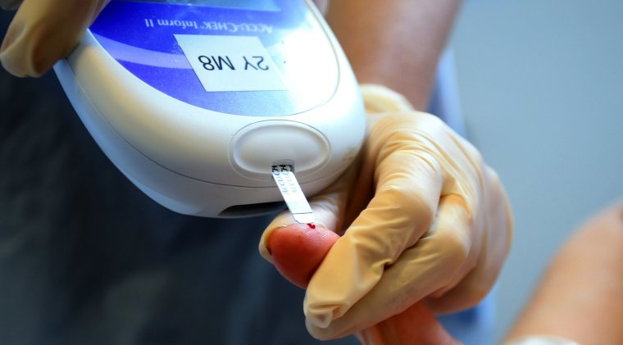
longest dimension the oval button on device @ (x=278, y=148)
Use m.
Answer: Around 0.030 m.
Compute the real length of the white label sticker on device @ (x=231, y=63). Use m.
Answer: Around 0.035 m.
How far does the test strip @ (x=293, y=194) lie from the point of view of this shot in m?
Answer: Around 0.290 m.
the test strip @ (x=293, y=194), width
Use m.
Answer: Around 0.006 m.
